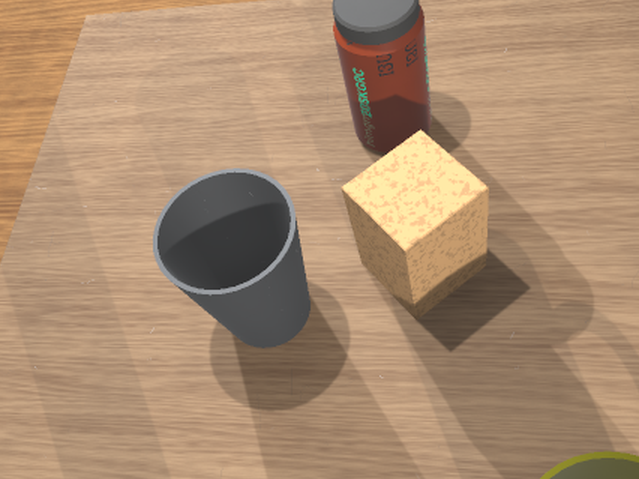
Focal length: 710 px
- Could you tell me how far apart the cup at (231,250) and the jar at (383,57) really are?
- 16.5 cm
- Can you tell if the surface at (255,225) is more than 30 cm away from the camera?
- yes
- Seen from the camera, which is farther off, the surface at (297,78) or the surface at (624,478)?
- the surface at (297,78)
- Distance of the jar at (383,57) from the lens?
- 47.7 cm
